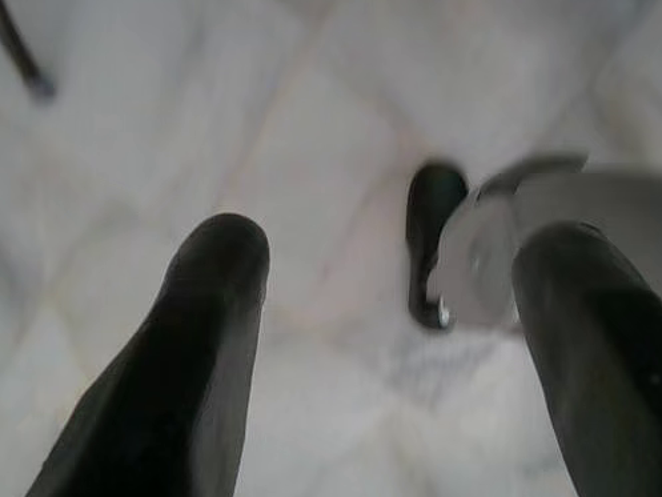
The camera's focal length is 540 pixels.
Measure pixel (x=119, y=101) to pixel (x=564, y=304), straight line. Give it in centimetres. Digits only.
58.7
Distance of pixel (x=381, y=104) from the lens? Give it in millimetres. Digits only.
571
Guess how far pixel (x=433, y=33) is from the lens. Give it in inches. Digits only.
22.0
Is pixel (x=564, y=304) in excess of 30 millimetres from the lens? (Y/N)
Y.
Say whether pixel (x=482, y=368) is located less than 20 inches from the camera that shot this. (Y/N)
N.
